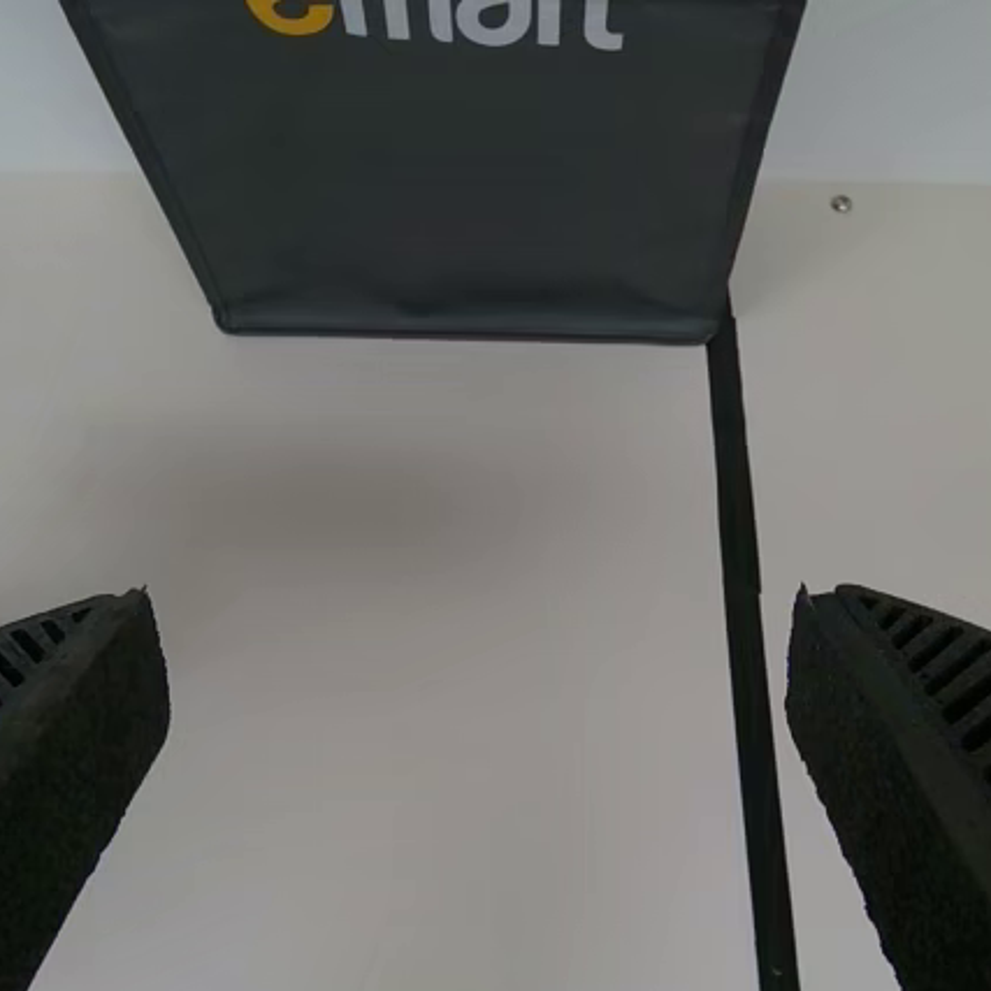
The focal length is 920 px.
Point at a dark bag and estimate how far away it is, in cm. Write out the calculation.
Location: (393, 168)
Edges: (145, 170), (755, 170)
Span in the image = 755 - 145 = 610 px
Real span ~ 29.4 cm
Depth = focal length * real span / span in the image = 920 * 29.4 / 610 = 44.3 cm
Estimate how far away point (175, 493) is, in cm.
49.1
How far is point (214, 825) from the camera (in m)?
0.42
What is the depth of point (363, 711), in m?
0.44
